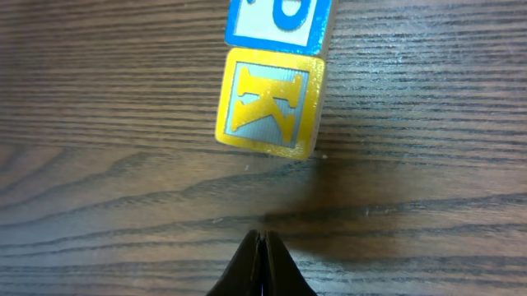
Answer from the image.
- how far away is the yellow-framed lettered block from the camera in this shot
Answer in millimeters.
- The yellow-framed lettered block sits about 79 mm away.
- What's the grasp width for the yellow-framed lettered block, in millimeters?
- Somewhere near 31 mm.
